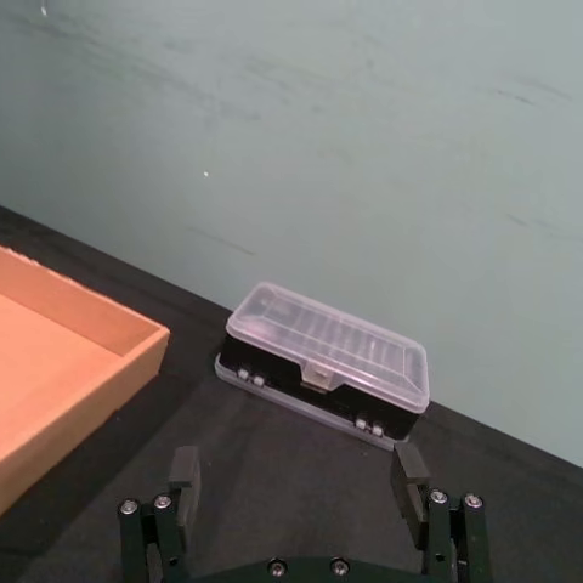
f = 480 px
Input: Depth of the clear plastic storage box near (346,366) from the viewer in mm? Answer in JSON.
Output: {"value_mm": 348}
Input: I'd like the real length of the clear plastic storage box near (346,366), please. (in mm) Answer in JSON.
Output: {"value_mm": 154}
